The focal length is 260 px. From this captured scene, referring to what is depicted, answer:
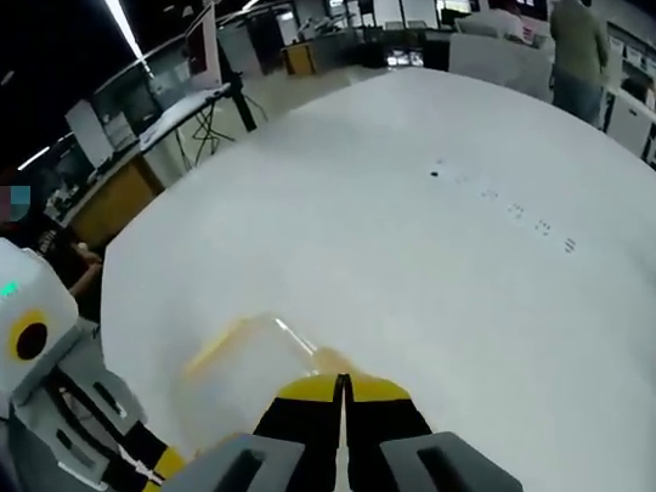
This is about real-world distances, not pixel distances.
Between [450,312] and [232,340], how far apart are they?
0.22m

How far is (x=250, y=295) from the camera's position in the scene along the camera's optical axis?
10.88 inches

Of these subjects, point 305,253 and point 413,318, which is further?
point 305,253

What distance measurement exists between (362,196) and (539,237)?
0.777 ft

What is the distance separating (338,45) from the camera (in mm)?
3753

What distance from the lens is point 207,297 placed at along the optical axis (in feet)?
0.96

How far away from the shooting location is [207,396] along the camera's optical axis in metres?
0.21

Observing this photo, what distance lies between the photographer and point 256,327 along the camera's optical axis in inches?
9.79

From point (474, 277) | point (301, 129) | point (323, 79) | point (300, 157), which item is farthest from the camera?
point (323, 79)

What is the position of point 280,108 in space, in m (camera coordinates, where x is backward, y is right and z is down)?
(-3.299, -0.702, -1.989)

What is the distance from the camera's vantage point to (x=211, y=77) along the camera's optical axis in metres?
0.52

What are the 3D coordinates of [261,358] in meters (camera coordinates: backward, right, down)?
(-0.225, -0.065, 0.108)

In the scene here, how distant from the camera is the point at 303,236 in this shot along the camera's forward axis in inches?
12.41

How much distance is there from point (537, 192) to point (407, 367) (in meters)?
0.30

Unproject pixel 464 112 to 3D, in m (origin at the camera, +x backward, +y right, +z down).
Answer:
(-0.459, 0.299, -0.304)

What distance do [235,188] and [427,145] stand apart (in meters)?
0.34

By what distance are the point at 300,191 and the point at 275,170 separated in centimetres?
9.8

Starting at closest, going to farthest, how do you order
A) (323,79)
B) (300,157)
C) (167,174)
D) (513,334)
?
(513,334), (300,157), (167,174), (323,79)

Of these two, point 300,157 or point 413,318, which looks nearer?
point 413,318

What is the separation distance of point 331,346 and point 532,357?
0.19 meters

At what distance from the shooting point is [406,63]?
3.70 meters

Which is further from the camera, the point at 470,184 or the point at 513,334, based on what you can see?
the point at 470,184

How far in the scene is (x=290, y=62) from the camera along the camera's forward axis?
4.05 m
